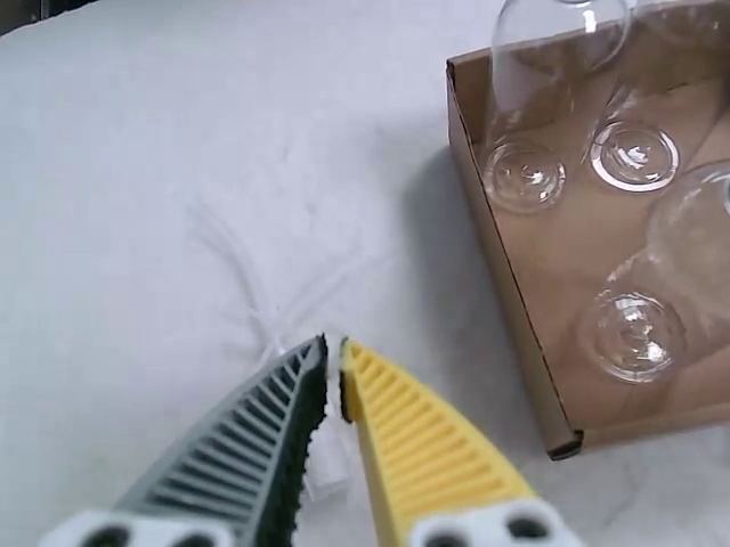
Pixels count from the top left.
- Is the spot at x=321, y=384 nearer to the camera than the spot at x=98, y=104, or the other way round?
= spot at x=321, y=384
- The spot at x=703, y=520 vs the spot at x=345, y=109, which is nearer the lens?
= spot at x=703, y=520
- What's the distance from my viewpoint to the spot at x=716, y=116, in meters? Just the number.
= 0.240
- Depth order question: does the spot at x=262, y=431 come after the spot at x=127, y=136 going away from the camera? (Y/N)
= N
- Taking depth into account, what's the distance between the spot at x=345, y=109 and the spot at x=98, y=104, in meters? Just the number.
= 0.157
